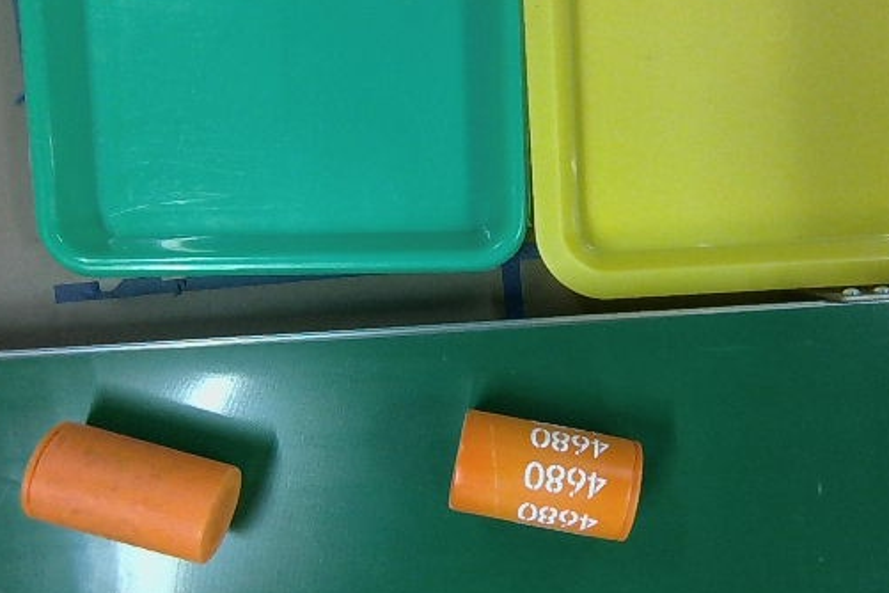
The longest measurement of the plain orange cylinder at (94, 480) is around four inches.
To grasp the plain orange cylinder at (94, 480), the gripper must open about two inches.
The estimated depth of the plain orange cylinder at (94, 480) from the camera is fifteen inches.
